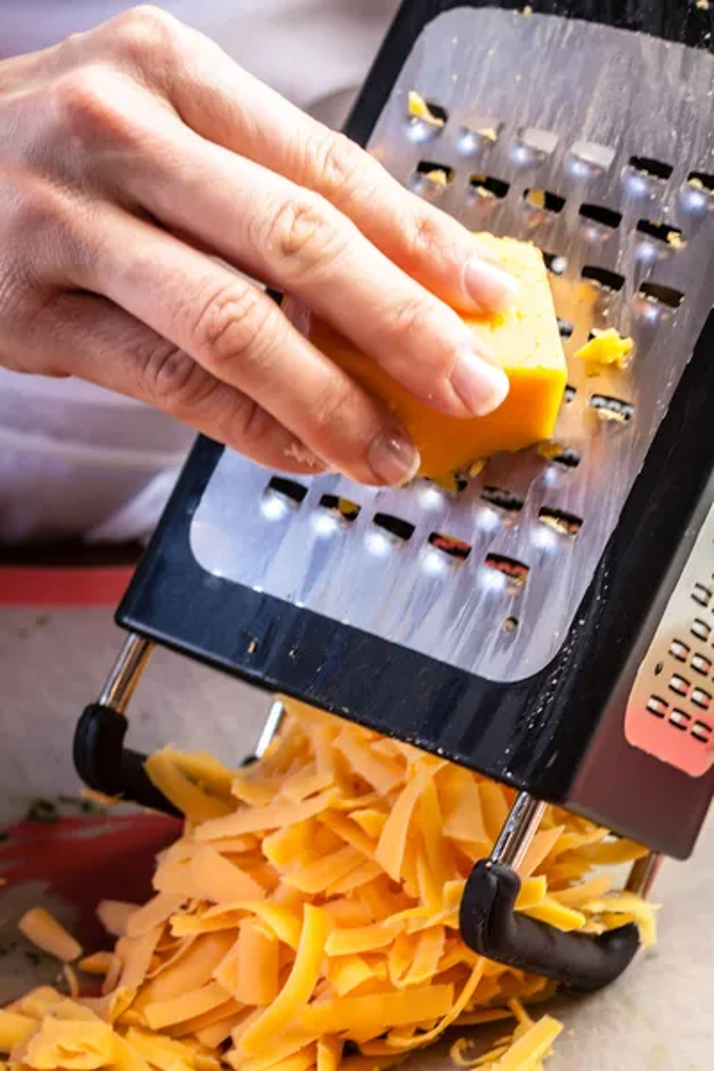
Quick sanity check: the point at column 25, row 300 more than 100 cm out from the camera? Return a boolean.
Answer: false
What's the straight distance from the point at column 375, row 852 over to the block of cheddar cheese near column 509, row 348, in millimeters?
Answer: roughly 144 mm
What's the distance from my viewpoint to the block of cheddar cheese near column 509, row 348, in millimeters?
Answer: roughly 481 mm
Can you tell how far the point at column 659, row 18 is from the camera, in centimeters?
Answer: roughly 53.4 cm
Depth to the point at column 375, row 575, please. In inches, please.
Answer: roughly 21.1 in
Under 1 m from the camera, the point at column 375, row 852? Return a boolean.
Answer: true
